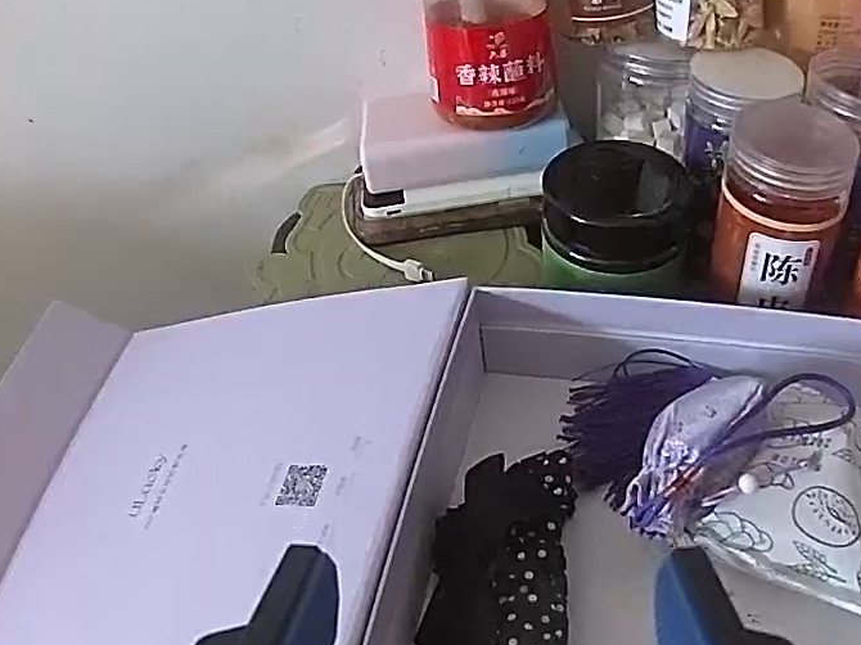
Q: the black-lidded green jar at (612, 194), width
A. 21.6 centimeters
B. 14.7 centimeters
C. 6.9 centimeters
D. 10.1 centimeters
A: C
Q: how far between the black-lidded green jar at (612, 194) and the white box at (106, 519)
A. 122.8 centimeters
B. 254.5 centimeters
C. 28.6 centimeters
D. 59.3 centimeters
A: C
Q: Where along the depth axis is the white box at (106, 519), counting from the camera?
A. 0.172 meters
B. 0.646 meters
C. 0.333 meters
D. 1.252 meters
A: C
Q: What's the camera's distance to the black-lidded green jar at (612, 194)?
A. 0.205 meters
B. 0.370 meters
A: B
